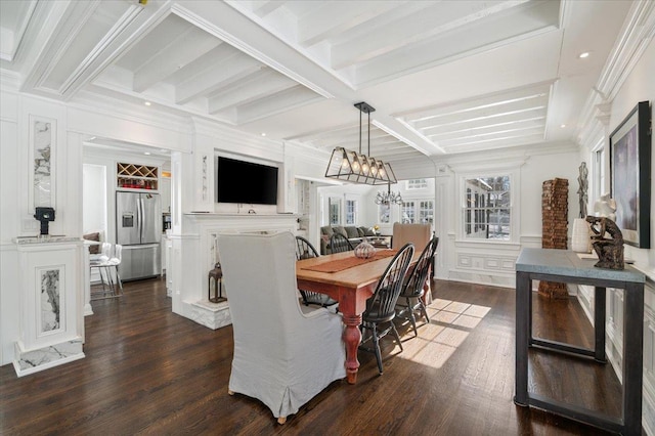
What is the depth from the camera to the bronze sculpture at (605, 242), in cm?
195.0
